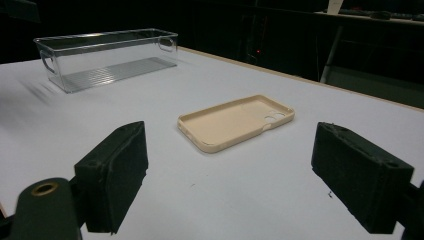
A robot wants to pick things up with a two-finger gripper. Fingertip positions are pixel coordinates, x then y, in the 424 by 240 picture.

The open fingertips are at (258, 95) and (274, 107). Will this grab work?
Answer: No

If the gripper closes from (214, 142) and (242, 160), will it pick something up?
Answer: No

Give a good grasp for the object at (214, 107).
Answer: [[251, 127], [265, 137]]

